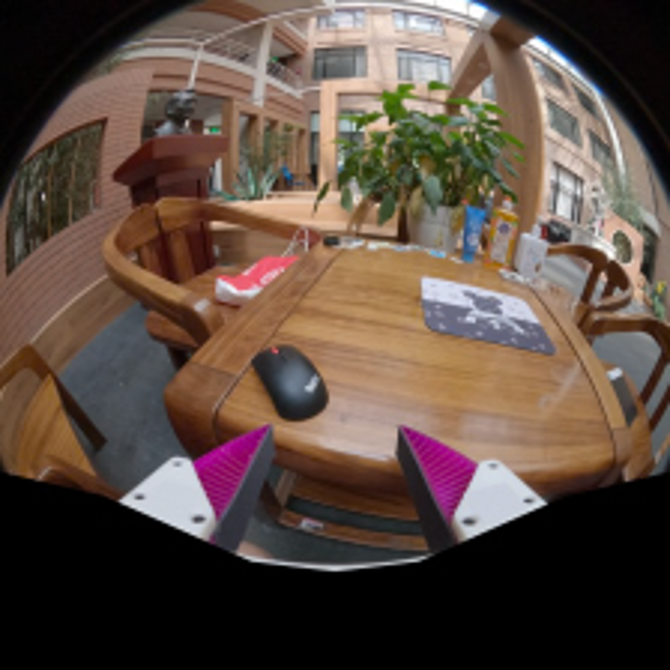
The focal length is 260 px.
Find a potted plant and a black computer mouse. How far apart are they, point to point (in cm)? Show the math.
Potted plant: pixel (414, 157), depth ≈ 86.2 cm
Black computer mouse: pixel (291, 381), depth ≈ 24.5 cm
Difference across the image ≈ 86.1 cm
Depth difference = 86.2 − 24.5 = 61.7 cm
Straight-line distance = √(difference across the image² + depth difference²) = √(86.1² + 61.7²) = 105.9 cm
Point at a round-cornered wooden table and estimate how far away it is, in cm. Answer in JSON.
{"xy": [405, 336], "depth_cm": 35.3}
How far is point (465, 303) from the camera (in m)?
0.438
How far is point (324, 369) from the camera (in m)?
0.295
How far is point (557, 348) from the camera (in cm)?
33.5
